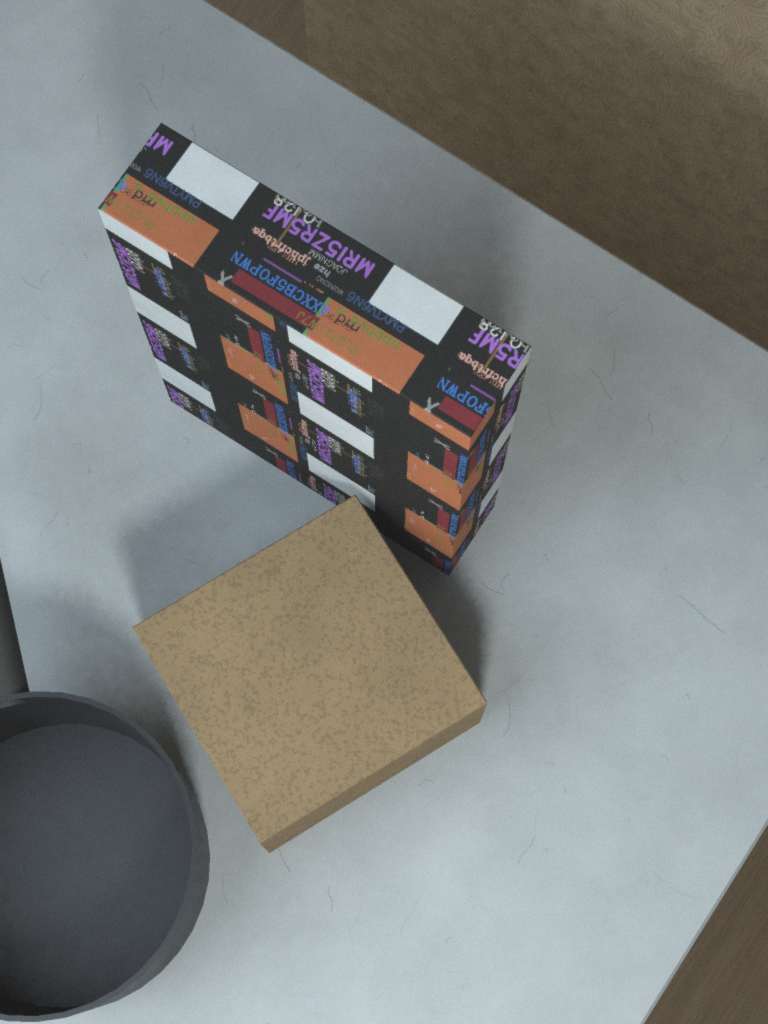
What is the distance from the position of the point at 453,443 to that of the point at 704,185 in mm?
889

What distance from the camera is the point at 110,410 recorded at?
1100 mm

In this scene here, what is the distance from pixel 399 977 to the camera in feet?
3.337

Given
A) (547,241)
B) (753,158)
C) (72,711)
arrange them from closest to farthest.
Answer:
(72,711)
(547,241)
(753,158)

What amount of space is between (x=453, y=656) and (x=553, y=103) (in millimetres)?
835

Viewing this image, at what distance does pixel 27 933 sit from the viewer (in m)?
1.020

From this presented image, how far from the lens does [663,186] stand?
167.7 centimetres

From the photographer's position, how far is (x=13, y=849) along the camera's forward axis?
40.59 inches

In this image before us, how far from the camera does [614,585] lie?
1.072 meters

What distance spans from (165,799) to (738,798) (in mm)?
330

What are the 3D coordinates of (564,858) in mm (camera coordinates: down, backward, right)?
(198, -1033, 103)

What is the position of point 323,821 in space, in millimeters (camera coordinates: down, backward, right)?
(178, -1039, -35)

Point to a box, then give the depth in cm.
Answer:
(311, 673), 97.6 cm

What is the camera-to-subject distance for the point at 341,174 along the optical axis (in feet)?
3.732

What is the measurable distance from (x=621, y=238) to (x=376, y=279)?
3.478ft

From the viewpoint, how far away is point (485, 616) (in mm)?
1068

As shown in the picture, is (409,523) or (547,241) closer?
(409,523)
